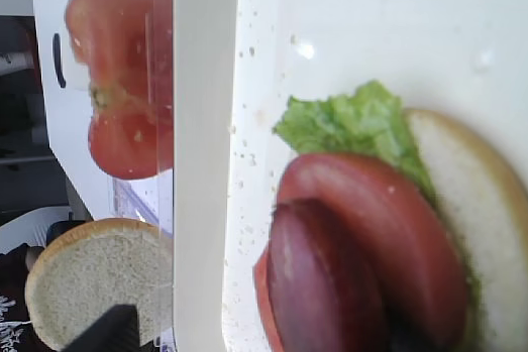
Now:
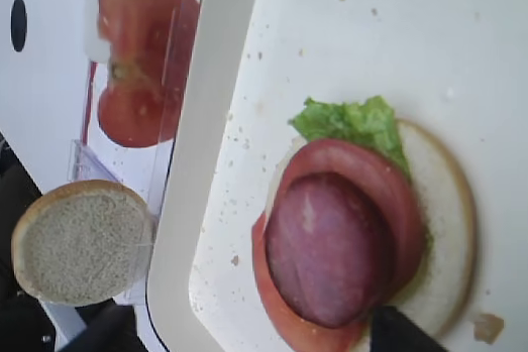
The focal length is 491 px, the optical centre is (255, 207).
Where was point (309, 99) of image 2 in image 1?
[291, 98]
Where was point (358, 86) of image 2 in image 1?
[362, 70]
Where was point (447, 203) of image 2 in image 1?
[494, 229]
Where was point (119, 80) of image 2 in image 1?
[103, 107]
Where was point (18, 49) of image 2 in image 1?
[63, 86]
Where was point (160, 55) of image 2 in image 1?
[146, 71]
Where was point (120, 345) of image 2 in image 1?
on the gripper
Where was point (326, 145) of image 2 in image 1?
[310, 162]
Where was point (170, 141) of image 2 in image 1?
[171, 170]
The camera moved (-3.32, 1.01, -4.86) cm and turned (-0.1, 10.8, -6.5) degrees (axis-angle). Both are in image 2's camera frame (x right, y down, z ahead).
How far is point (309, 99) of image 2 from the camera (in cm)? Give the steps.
In image 1: (291, 98)
Lens distortion: small
Corrected for the turn = (291, 98) rotated by (0.1, -10.8, 6.5) degrees = (211, 96)
Parallax in x = 211 - 309 = -98 px
Pixels from centre = 211 - 255 = -44 px
Depth = (focal length × move right - pixels from centre × move ahead) / parallax = (491 × (-3.32) - (-44) × (-4.86)) / (-98) = (-1630.12 - 213.84) / (-98) = -1843.96 / (-98) = 18.8 cm
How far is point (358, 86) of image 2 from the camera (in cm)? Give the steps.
In image 1: (362, 70)
Lens distortion: small
Corrected for the turn = (362, 70) rotated by (0.1, -10.8, 6.5) degrees = (282, 80)
Parallax in x = 282 - 358 = -76 px
Pixels from centre = 282 - 255 = 27 px
Depth = (focal length × move right - pixels from centre × move ahead) / parallax = (491 × (-3.32) - 27 × (-4.86)) / (-76) = (-1630.12 - (-131.22)) / (-76) = -1498.9 / (-76) = 19.7 cm
